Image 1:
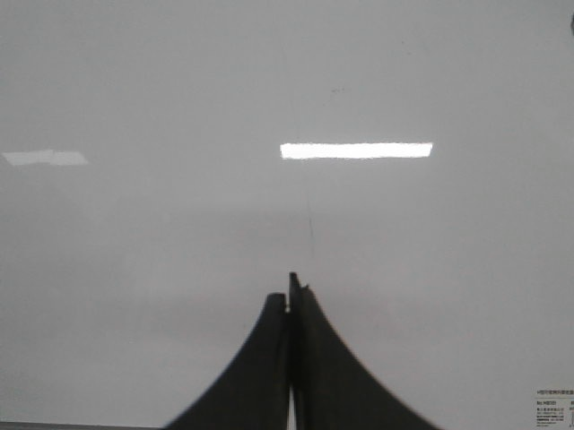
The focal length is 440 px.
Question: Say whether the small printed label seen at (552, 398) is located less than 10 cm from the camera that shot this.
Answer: Nope.

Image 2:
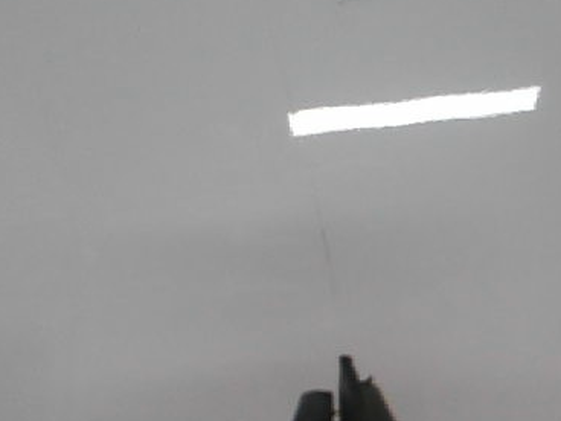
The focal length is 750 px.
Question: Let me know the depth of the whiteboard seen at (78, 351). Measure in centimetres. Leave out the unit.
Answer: 33.0

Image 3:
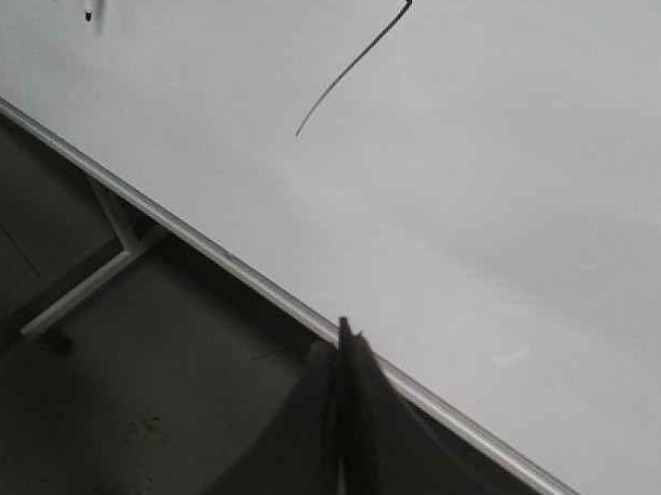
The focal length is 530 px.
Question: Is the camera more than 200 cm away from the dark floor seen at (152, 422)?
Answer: Nope.

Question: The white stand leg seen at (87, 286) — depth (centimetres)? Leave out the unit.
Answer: 121.9

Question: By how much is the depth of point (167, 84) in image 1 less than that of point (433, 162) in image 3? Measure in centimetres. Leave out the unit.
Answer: 6.2

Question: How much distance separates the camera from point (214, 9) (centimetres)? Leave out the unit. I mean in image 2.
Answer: 30.7

